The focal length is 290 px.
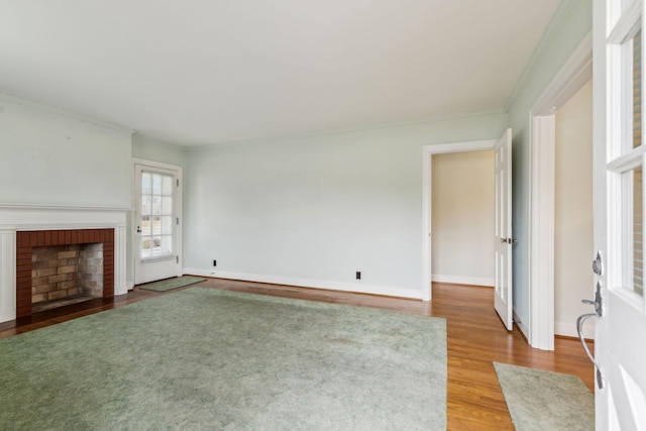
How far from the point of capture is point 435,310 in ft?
11.9

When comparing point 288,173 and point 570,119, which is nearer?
point 570,119

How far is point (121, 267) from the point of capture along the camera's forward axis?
4336mm

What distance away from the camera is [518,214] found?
3.07m

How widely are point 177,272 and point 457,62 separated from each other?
5.50 metres

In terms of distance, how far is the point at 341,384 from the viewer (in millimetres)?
1983

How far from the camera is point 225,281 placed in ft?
17.2

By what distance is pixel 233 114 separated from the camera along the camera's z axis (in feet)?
12.8

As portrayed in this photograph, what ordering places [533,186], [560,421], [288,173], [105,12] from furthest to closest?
1. [288,173]
2. [533,186]
3. [105,12]
4. [560,421]

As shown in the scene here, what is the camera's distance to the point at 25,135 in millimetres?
3432

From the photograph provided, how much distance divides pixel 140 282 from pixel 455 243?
5.44m

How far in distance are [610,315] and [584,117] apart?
288cm

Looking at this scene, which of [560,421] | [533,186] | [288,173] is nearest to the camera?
[560,421]

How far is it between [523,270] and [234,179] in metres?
4.55

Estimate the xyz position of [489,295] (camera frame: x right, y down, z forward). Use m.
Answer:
(2.47, 1.18, 4.33)

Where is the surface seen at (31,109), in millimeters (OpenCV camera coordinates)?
(-3454, -1257, 3459)

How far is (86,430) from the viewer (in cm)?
155

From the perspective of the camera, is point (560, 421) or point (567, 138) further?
point (567, 138)

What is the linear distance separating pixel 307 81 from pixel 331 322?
253 centimetres

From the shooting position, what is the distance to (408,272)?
163 inches

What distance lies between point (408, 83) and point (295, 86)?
3.81ft

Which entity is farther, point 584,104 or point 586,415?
point 584,104

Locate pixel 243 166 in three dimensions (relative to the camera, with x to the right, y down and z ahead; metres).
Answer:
(-1.44, -0.90, 5.30)
